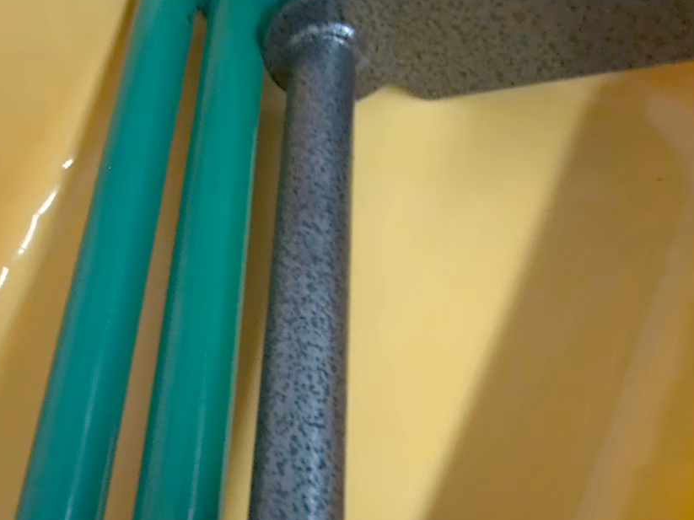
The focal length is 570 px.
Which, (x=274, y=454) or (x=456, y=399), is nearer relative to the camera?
(x=274, y=454)

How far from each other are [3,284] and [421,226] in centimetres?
14.5

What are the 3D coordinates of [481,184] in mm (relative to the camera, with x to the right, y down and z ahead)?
(38, -21, 185)

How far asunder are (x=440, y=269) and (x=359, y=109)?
56 millimetres

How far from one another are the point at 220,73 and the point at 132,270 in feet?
0.20

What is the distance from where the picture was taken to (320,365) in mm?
124

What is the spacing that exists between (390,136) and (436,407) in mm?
80

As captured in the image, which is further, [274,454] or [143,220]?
[143,220]

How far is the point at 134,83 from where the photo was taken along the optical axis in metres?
0.16

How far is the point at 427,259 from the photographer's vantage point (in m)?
0.18

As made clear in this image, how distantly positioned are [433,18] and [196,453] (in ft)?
0.39

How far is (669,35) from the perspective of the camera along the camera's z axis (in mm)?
155

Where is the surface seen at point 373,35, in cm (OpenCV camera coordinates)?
(0.5, -5.8, 16.4)

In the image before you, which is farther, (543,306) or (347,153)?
(543,306)

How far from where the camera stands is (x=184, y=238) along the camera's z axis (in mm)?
143

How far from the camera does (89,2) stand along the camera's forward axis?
180mm

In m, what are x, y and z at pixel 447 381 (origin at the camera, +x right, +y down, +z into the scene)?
(0.027, 0.033, 0.172)

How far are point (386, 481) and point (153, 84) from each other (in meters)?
0.13

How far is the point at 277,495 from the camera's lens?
0.11 m

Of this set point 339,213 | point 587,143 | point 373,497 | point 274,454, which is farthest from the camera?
point 587,143

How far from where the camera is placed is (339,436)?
120 mm

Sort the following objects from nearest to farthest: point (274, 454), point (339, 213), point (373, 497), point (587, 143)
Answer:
1. point (274, 454)
2. point (339, 213)
3. point (373, 497)
4. point (587, 143)

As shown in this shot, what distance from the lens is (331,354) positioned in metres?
0.13
